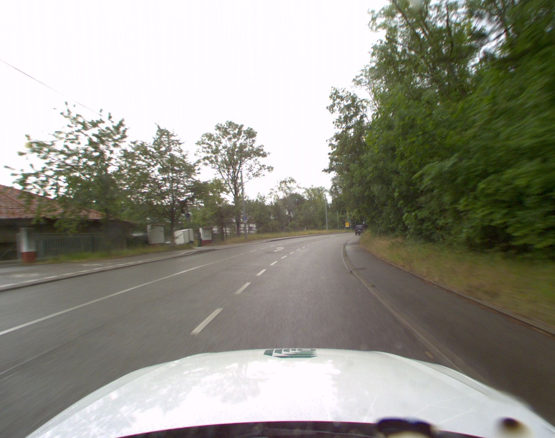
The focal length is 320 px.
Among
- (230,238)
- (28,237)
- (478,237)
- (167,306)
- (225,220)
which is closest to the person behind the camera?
(167,306)

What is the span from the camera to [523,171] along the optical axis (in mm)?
5032

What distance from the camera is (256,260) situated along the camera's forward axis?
49.2 ft

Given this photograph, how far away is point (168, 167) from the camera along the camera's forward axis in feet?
76.6

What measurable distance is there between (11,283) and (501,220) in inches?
480

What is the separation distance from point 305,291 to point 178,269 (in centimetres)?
615

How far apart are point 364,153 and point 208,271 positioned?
7647mm

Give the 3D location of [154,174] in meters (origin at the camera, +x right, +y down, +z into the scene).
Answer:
(-9.18, -3.28, 24.22)

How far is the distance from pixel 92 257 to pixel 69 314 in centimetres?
1214

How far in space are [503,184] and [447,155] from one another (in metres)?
2.80

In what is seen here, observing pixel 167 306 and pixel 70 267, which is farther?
pixel 70 267

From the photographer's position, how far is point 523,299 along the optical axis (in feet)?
15.5

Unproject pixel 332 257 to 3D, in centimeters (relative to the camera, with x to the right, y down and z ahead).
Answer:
(279, 195, 1592)

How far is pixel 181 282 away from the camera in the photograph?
8976 millimetres

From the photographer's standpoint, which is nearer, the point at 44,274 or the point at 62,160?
the point at 44,274

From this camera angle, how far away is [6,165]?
15.2 meters

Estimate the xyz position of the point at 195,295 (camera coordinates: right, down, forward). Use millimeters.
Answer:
(-1874, 1738, 7287)

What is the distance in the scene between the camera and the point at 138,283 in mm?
8936

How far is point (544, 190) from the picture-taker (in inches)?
234

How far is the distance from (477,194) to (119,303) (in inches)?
318

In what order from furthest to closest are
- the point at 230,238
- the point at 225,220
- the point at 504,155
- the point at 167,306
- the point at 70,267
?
the point at 230,238, the point at 225,220, the point at 70,267, the point at 504,155, the point at 167,306

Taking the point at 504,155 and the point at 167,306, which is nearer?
the point at 167,306

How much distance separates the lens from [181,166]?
23.0 meters
